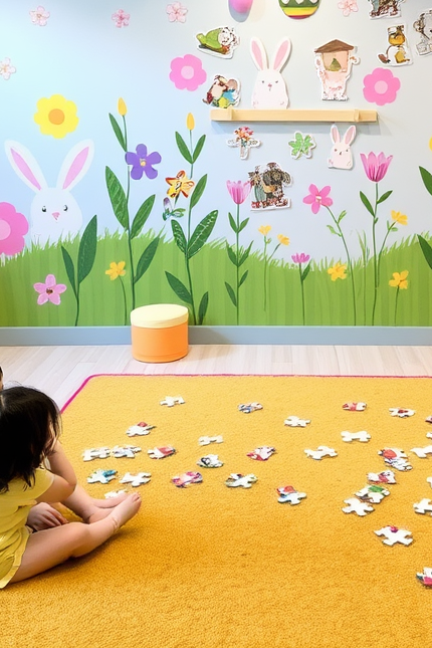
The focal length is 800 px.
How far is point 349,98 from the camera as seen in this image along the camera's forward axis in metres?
4.30

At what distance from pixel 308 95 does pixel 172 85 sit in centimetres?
77

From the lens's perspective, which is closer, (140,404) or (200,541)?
(200,541)

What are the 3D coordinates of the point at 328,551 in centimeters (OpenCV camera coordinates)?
(35, 68, 256)

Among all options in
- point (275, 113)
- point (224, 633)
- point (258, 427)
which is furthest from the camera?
point (275, 113)

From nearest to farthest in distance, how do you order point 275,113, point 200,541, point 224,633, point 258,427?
1. point 224,633
2. point 200,541
3. point 258,427
4. point 275,113

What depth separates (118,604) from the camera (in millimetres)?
2378

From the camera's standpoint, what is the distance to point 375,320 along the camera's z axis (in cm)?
462

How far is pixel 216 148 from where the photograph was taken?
4447 millimetres

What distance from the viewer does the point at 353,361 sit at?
14.2 feet

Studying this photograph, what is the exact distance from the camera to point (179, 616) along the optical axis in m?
2.31

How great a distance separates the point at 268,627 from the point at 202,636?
0.57ft

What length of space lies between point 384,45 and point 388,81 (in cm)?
20

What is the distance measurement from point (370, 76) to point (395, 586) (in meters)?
2.84

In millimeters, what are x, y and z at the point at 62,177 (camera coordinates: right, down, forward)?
(-855, -836, 4547)

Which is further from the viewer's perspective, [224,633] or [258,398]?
[258,398]

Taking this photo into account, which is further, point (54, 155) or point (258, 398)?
point (54, 155)

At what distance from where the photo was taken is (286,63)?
14.1 ft

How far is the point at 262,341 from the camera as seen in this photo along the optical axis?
467 centimetres

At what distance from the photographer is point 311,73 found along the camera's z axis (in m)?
4.28

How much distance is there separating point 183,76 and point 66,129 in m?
0.72

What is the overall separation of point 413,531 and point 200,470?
33.3 inches

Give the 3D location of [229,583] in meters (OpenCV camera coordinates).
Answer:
(0.05, 0.72, 2.44)
